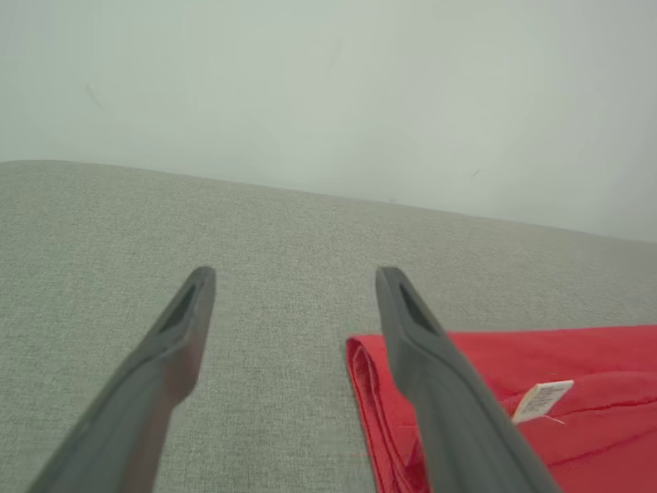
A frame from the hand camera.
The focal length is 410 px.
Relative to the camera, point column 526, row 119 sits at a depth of 0.603 m.
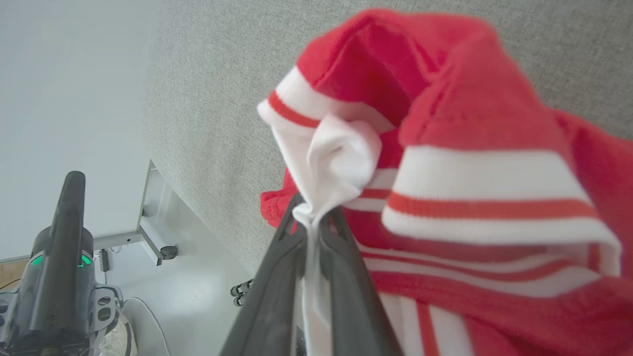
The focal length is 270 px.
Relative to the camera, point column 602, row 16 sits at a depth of 0.093 m.
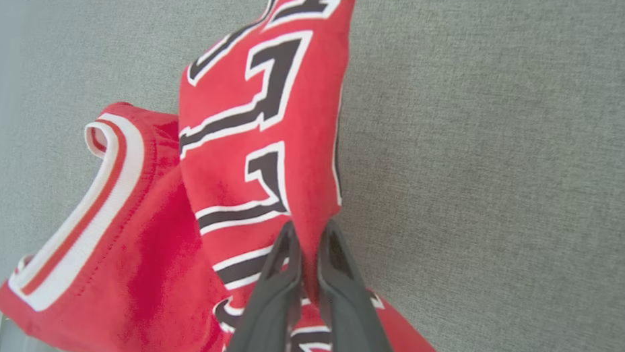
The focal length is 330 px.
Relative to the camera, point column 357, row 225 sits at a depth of 0.180 m.
